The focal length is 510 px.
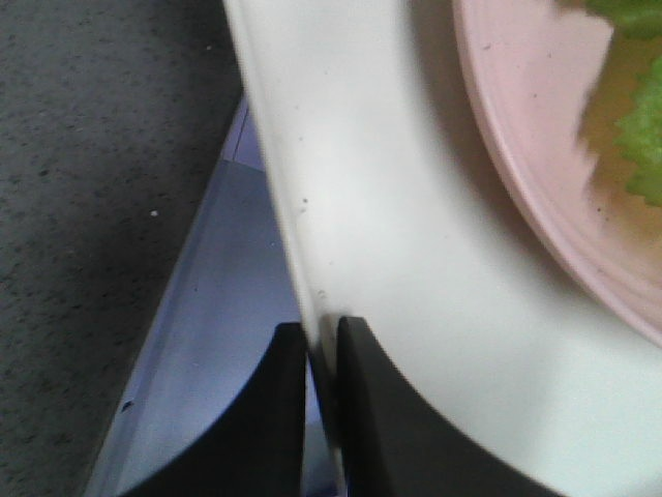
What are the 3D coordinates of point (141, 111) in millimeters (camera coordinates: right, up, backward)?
(-89, 58, -257)

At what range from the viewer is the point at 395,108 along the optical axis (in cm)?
13.4

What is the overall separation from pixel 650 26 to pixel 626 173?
3.7 cm

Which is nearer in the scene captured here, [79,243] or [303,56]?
[303,56]

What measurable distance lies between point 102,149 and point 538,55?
7.76 inches

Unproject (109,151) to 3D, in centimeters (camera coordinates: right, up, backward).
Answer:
(-10.1, 3.6, -24.7)

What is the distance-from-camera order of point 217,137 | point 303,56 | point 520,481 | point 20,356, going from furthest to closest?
point 217,137, point 20,356, point 303,56, point 520,481

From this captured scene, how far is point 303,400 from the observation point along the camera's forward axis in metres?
0.09

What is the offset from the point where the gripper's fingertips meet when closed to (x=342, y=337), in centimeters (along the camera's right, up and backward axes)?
(0.5, 0.7, 1.5)

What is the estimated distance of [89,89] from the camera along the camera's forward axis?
25.0 cm

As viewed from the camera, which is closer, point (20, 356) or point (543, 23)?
point (543, 23)

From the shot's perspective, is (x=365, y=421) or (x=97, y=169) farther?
(x=97, y=169)

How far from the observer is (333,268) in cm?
13.1

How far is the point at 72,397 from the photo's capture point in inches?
8.44

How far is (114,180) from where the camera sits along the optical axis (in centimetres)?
24.5

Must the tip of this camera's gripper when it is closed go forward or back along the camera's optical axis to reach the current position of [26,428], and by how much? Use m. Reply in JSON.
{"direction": "forward", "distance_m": 0.086}

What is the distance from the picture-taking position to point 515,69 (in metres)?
0.13

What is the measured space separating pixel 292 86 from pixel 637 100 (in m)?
0.09

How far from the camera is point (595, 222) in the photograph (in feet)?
0.45

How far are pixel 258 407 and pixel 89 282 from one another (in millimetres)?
177

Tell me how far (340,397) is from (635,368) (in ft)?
0.32

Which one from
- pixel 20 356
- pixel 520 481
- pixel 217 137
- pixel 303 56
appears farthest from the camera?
pixel 217 137

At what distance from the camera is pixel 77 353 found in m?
0.22

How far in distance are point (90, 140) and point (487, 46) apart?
0.630 feet

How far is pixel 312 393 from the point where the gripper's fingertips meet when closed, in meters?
0.02

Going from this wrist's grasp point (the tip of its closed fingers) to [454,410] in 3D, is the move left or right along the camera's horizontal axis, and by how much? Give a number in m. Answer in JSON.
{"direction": "right", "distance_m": 0.036}

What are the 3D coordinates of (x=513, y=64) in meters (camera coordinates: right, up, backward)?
(0.050, 0.042, -0.131)
